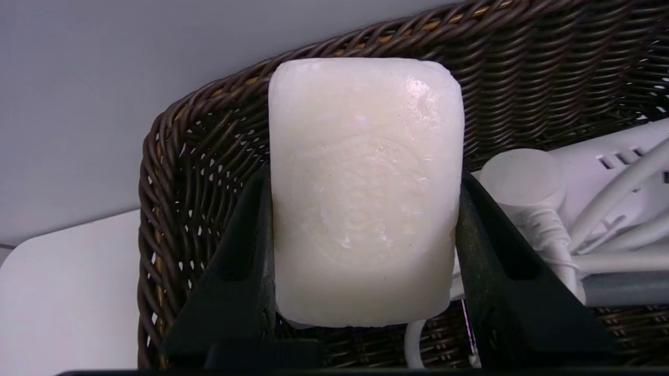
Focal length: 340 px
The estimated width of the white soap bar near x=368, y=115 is 6 cm.
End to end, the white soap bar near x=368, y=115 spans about 8 cm.
